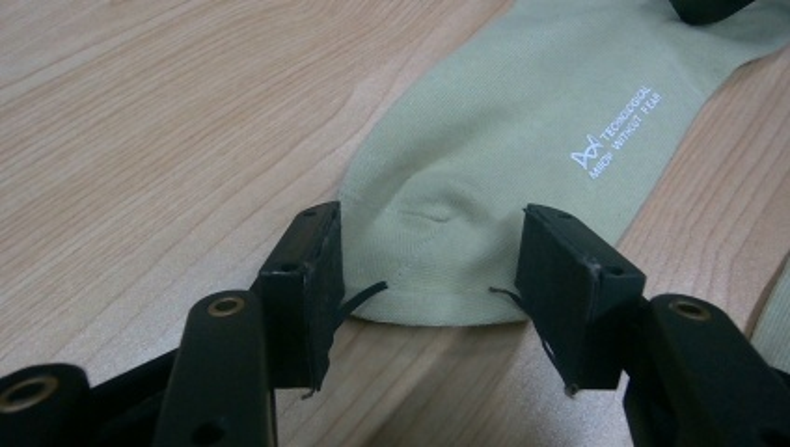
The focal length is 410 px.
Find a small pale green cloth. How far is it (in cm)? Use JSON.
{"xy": [544, 120], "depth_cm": 12.6}
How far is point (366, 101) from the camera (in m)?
0.134
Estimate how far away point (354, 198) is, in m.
0.101
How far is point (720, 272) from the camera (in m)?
0.111
